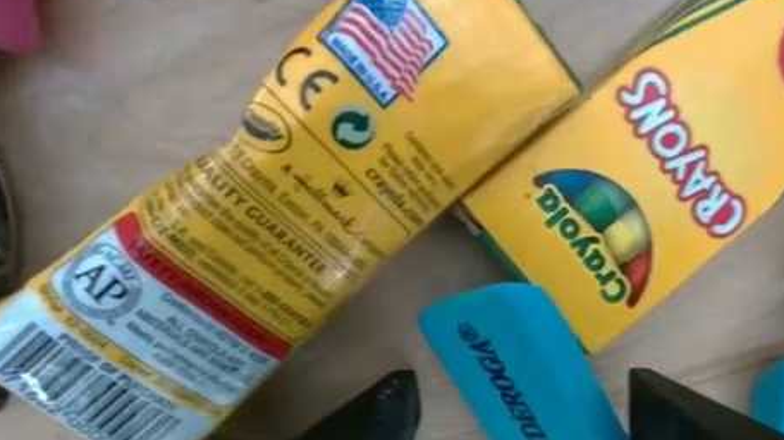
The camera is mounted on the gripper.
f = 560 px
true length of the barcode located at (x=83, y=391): 3cm
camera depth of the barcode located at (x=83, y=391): 9cm
